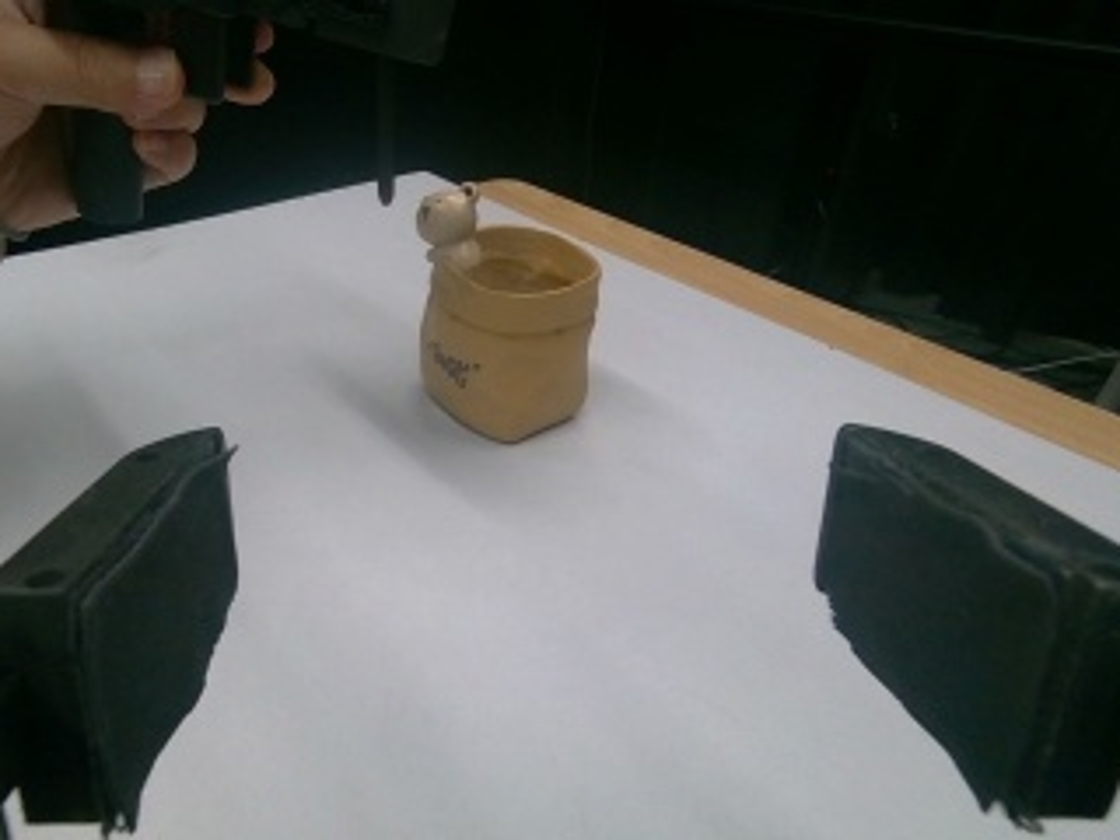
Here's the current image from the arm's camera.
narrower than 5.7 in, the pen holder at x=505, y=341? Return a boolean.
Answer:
true
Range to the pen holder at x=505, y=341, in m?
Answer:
Maybe 0.322 m.
